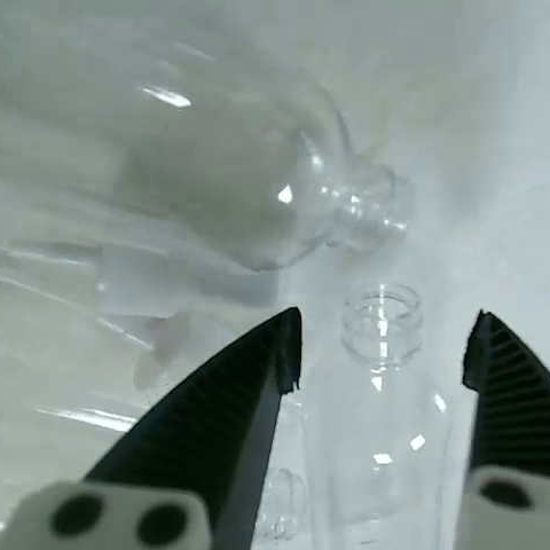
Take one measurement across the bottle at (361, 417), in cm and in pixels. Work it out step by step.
Physical size ~ 5.0 cm
Edges: (305, 417), (447, 417)
Size in pixels = 447 - 305 = 142 px
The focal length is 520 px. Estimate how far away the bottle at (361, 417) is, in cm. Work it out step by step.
Distance from the camera = focal length * physical size / size in pixels = 520 * 5.0 / 142 = 18.3 cm
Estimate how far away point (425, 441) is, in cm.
18.1
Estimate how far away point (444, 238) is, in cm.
15.3
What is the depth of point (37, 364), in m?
0.144
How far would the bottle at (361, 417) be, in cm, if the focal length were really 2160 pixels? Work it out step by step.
Distance from the camera = focal length * physical size / size in pixels = 2160 * 5.0 / 142 = 76.1 cm
